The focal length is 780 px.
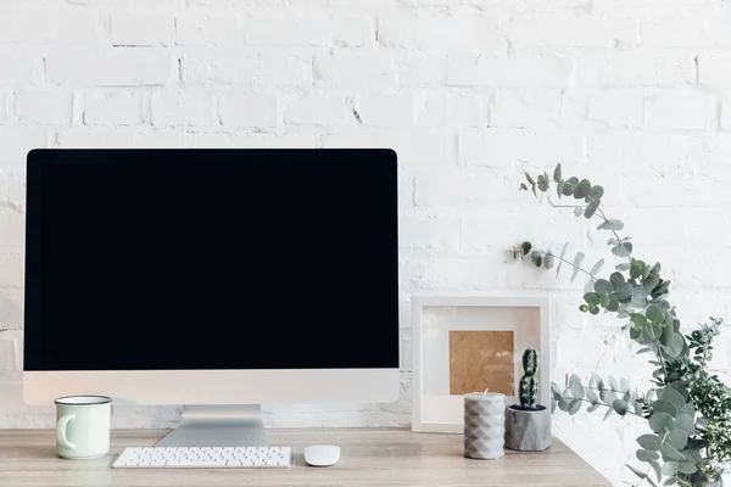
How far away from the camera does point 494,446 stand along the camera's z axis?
4.48ft

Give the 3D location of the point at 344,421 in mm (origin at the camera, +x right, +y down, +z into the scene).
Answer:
(-46, 384, 1671)

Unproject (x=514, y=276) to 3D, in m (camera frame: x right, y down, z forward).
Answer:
(0.33, 0.07, 1.69)

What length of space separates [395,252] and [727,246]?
0.78m

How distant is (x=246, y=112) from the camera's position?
5.50ft

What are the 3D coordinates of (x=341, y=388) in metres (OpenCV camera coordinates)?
(-0.04, 0.27, 1.45)

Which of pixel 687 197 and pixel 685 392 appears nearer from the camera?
pixel 685 392

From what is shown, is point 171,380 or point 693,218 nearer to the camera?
point 171,380

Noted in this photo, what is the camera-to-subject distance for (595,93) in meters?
1.71

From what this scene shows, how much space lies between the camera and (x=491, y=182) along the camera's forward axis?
1694 mm

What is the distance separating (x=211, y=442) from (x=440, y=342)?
49cm

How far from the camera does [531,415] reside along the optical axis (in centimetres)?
143

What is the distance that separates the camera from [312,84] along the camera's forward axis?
1684 millimetres

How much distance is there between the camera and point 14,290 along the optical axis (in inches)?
64.8

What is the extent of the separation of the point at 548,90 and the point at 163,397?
3.37 feet

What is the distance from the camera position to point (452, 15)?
1.70 metres

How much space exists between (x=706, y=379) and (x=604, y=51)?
0.77m

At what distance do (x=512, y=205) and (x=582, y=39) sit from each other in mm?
398

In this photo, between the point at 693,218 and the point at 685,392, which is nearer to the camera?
the point at 685,392

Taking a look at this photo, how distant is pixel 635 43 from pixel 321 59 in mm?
692

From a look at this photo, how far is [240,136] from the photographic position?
1.68m
